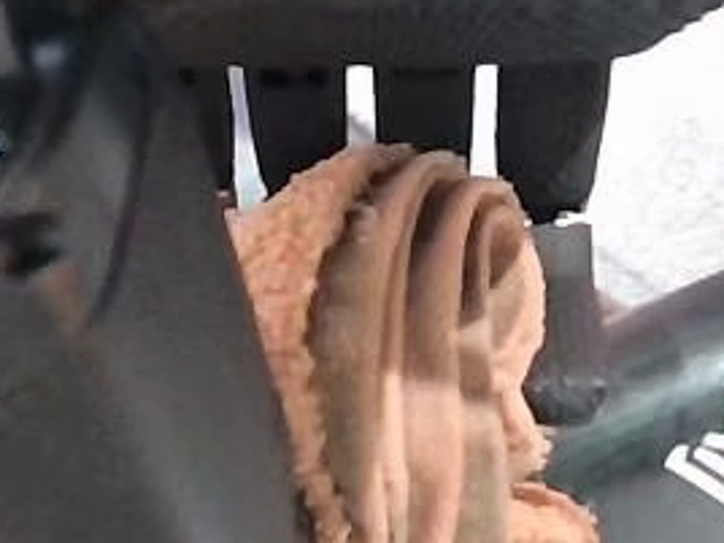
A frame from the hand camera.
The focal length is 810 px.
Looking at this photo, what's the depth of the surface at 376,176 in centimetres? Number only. 9.5
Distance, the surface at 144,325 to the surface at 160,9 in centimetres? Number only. 2.4
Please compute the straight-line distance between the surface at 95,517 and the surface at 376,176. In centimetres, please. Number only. 4.9
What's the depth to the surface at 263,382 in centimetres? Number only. 7.8
